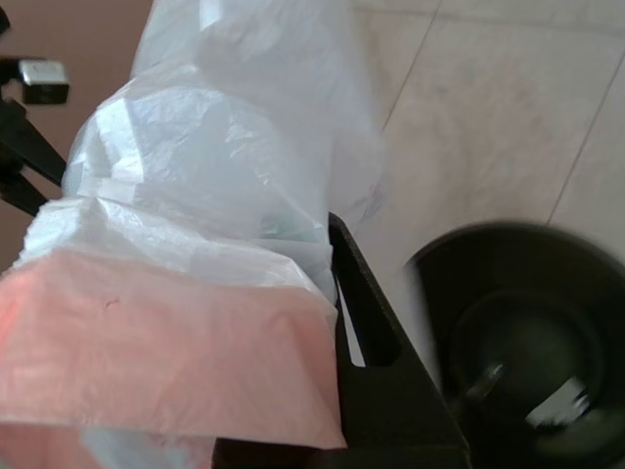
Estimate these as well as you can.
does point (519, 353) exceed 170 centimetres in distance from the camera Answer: no
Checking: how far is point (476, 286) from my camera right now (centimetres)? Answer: Looks like 67.5 centimetres.
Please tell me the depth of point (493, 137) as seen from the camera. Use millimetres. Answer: That's 761 millimetres.
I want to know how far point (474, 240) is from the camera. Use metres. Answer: 0.523 metres or so.
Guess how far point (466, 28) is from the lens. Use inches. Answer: Point (466, 28) sits about 32.1 inches away.
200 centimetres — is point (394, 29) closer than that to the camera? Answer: yes
